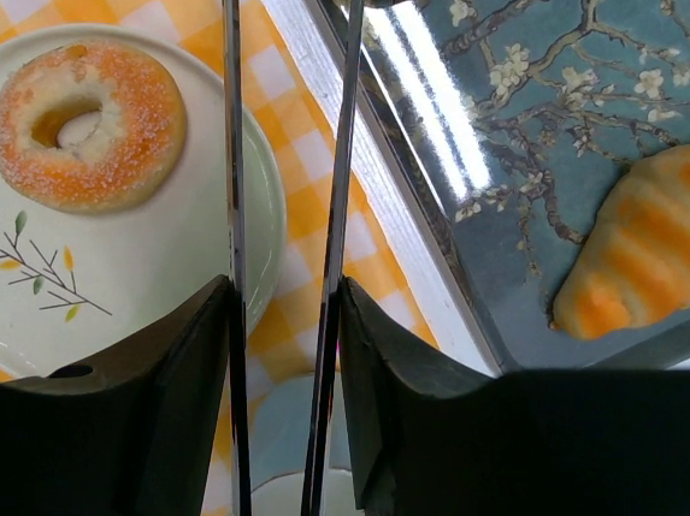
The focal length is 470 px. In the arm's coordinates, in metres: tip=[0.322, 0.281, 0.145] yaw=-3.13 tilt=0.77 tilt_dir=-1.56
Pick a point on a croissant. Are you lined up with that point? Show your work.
Croissant: at (626, 280)
Going straight down, the gripper lands at: (294, 237)
Gap right in the picture ≈ 0.174 m
Gap up in the picture ≈ -0.018 m
Picture right, in the arm's axes = (cos(yaw), sin(yaw)) = (cos(-3.13), sin(-3.13)) = (-1.000, -0.012)
Picture up, in the arm's axes = (-sin(yaw), cos(yaw)) = (0.012, -1.000)
Move = gap right · picture right + gap up · picture up = 0.174 · (-1.000, -0.012) + (-0.018) · (0.012, -1.000) = (-0.174, 0.016) m
New position = tip + move = (0.322, 0.281) + (-0.174, 0.016) = (0.148, 0.297) m
Distance to move = √((-0.174)² + 0.016²) = 0.175 m
Lined up (within 0.02 m)? 0.175 ≥ 0.02, so no
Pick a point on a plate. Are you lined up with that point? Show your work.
Plate: at (116, 270)
Going straight down, the gripper lands at: (294, 237)
Gap right in the picture ≈ -0.103 m
Gap up in the picture ≈ -0.020 m
Picture right, in the arm's axes = (cos(yaw), sin(yaw)) = (cos(-3.13), sin(-3.13)) = (-1.000, -0.012)
Picture up, in the arm's axes = (-sin(yaw), cos(yaw)) = (0.012, -1.000)
Move = gap right · picture right + gap up · picture up = -0.103 · (-1.000, -0.012) + (-0.020) · (0.012, -1.000) = (0.103, 0.021) m
New position = tip + move = (0.322, 0.281) + (0.103, 0.021) = (0.425, 0.302) m
Distance to move = √(0.103² + 0.021²) = 0.105 m
Lined up (within 0.02 m)? 0.105 ≥ 0.02, so no
